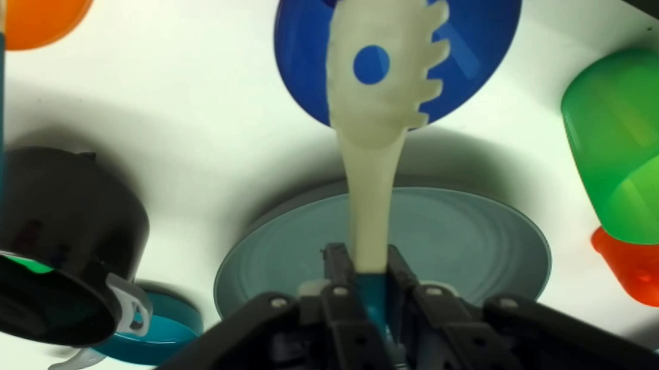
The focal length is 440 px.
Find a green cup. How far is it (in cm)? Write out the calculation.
Position in the image: (611, 99)
Endpoints: (610, 55), (610, 235)
Span in pixels = 235 − 55 = 180 px
Actual span ≈ 9.3 cm
Depth = focal length × actual span / span in pixels = 440 × 9.3 / 180 = 22.7 cm
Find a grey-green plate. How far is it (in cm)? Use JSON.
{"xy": [470, 243], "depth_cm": 34.1}
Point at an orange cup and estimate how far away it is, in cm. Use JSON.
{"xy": [43, 20], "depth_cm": 14.4}
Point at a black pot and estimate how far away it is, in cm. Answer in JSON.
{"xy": [72, 219], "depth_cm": 24.2}
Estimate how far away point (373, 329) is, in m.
0.10
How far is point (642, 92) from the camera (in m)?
0.20
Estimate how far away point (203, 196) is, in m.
0.31
